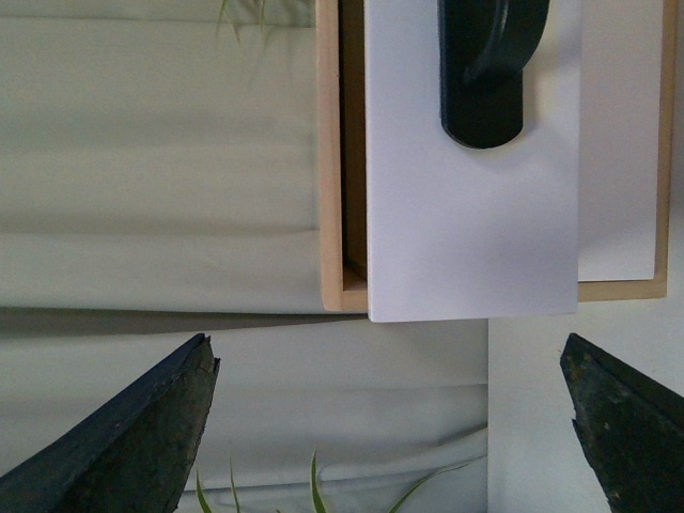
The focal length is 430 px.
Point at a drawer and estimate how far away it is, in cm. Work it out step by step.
Position in the image: (470, 214)
Edge pixels: (367, 160), (578, 160)
Size in the image = 578 - 367 = 211 px
Real size ~ 7.5 cm
Distance = focal length * real size / size in the image = 430 * 7.5 / 211 = 15.3 cm
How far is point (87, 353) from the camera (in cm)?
43.7
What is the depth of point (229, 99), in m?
0.459
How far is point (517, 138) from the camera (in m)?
0.148
